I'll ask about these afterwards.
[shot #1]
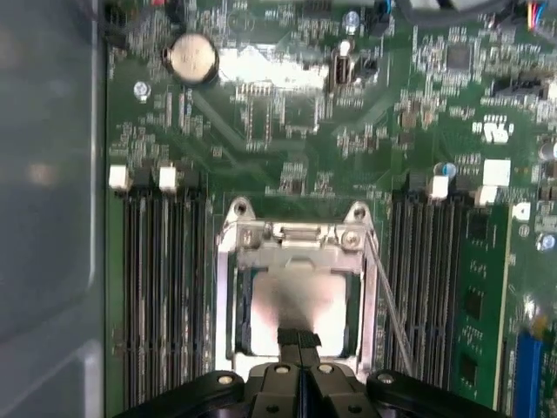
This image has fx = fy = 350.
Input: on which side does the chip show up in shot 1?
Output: right
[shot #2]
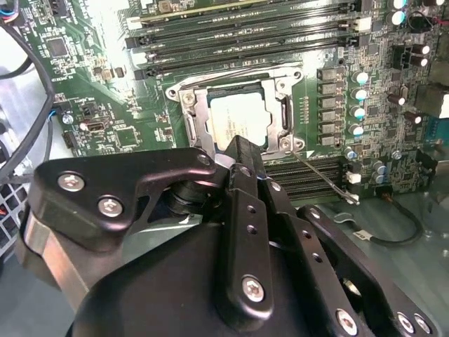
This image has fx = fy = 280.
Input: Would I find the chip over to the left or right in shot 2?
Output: left
